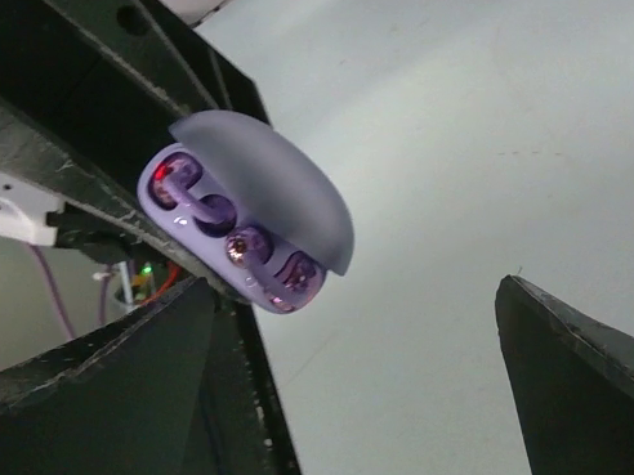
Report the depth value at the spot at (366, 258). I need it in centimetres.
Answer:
Looks like 48.8 cm.
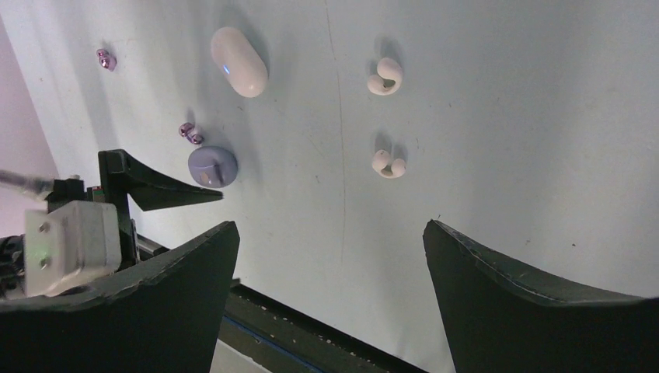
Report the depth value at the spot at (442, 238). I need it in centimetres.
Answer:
Looks like 12.6 cm.
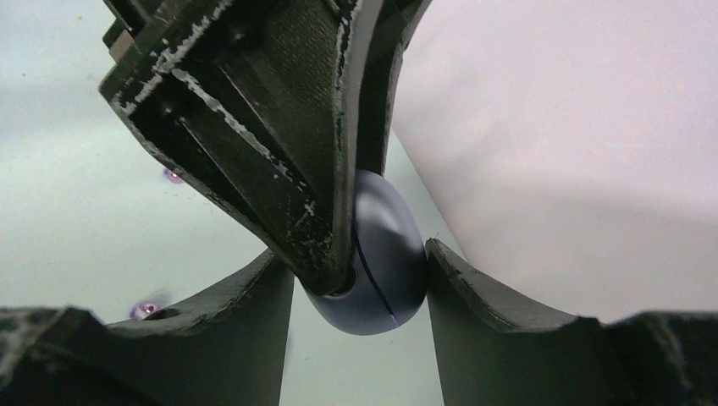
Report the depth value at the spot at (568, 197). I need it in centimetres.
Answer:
Looks like 52.8 cm.
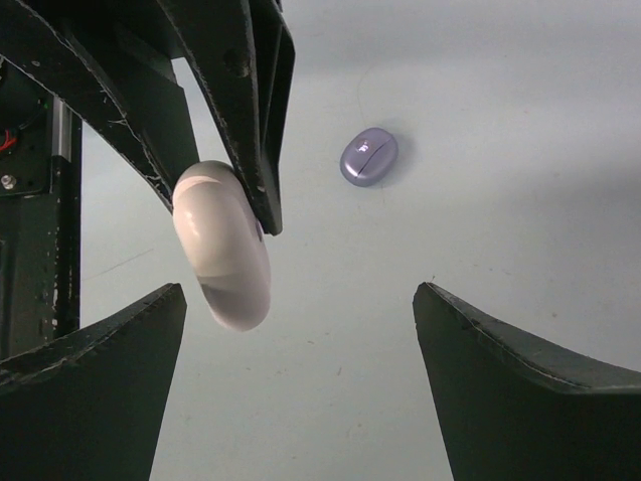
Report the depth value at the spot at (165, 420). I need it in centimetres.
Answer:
Looks like 38.5 cm.
